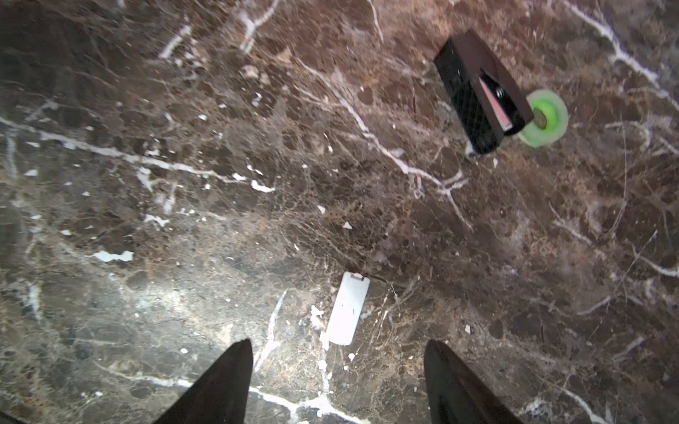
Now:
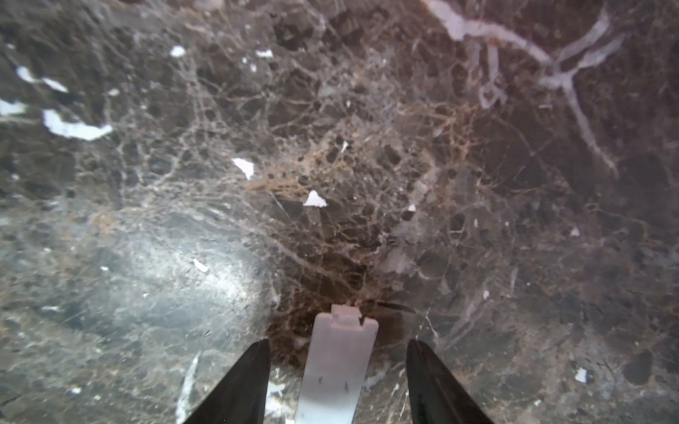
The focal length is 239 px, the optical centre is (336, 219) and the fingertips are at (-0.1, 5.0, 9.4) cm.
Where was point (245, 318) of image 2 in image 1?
[310, 274]
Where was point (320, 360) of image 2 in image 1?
[343, 295]
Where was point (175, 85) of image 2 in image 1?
[301, 177]
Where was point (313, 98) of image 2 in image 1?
[351, 187]
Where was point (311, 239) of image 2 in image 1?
[343, 241]
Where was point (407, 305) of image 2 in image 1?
[383, 278]
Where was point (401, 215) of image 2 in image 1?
[382, 236]
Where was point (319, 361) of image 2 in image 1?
[342, 295]
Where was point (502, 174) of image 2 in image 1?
[423, 224]
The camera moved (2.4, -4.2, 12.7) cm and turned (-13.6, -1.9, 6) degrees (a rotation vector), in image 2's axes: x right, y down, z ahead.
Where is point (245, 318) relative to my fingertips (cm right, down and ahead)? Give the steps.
In image 1: (310, 274)
Lens distortion: small
Corrected for the turn = (310, 274) rotated by (13.6, 1.9, -6) degrees = (321, 218)
Parallax in y = 218 - 318 = -100 px
Pixels from centre = 218 - 219 = -1 px
Depth = (focal length * move down - pixels from centre * move ahead) / parallax = (239 * (-4.2) - (-1) * 12.7) / (-100) = (-1003.8 - (-12.7)) / (-100) = -991.1 / (-100) = 9.9 cm
Right of the camera ≈ -3.8 cm
Down from the camera ≈ 3.8 cm
Offset = (right, down, depth) - fingertips = (-3.8, 3.8, 9.9) - (-0.1, 5.0, 9.4) = (-3.7, -1.2, 0.5) cm
Between the fingers? maybe
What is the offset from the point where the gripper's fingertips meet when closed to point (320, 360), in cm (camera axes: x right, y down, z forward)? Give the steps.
In image 1: (343, 295)
Lens distortion: small
Corrected for the turn = (343, 295) rotated by (13.6, 1.9, -6) degrees = (355, 235)
Parallax in y = 235 - 360 = -125 px
Pixels from centre = 235 - 219 = 16 px
Depth = (focal length * move down - pixels from centre * move ahead) / parallax = (239 * (-4.2) - 16 * 12.7) / (-125) = (-1003.8 - 203.2) / (-125) = -1207 / (-125) = 9.7 cm
Right of the camera ≈ -0.7 cm
Down from the camera ≈ 5.4 cm
Offset = (right, down, depth) - fingertips = (-0.7, 5.4, 9.7) - (-0.1, 5.0, 9.4) = (-0.6, 0.4, 0.3) cm
Between the fingers? yes
